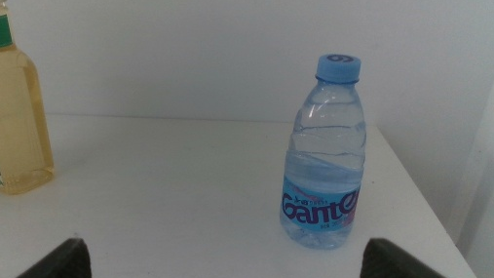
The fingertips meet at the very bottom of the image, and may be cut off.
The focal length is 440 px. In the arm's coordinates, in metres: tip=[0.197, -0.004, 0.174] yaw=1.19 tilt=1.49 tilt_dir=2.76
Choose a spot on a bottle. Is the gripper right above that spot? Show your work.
Bottle: at (324, 158)
Going straight down, the gripper lands: below the picture
Offset right in the picture ≈ 0.092 m
Offset up in the picture ≈ 0.224 m
Picture right, in the arm's axes = (cos(yaw), sin(yaw)) = (cos(1.19), sin(1.19)) = (0.372, 0.928)
Picture up, in the arm's axes = (-sin(yaw), cos(yaw)) = (-0.928, 0.372)
Move = offset right * picture right + offset up * picture up = 0.092 * (0.372, 0.928) + 0.224 * (-0.928, 0.372) = (-0.174, 0.169) m
Target = tip + move = (0.197, -0.004) + (-0.174, 0.169) = (0.023, 0.165) m
Distance to move = sqrt((-0.174)^2 + 0.169^2) = 0.243 m
Lined up (within 0.02 m)? 0.243 >= 0.02, so no
